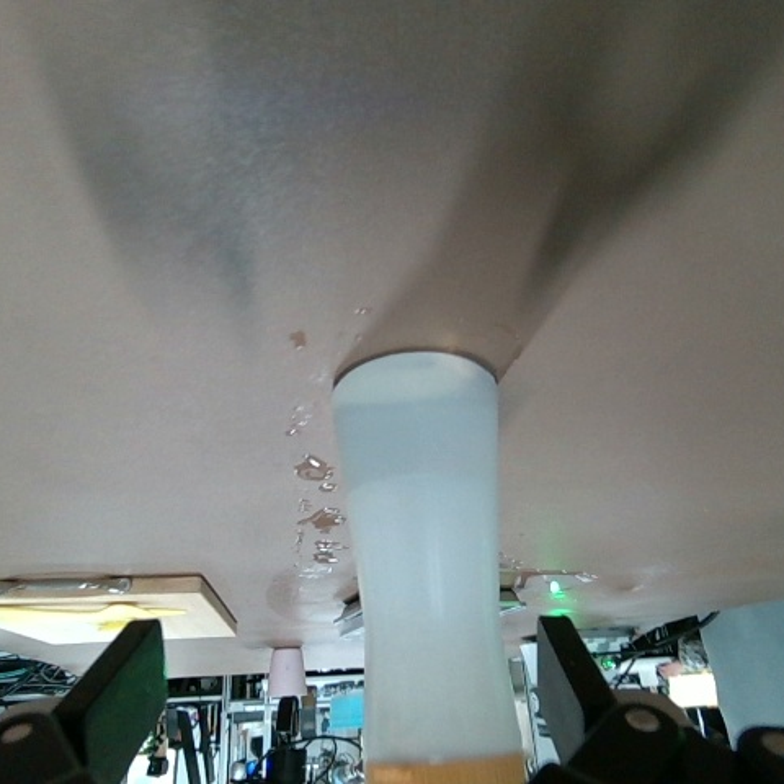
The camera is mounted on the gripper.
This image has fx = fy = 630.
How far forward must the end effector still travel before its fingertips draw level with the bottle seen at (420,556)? 5.2 cm
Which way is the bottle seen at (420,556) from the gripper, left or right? right
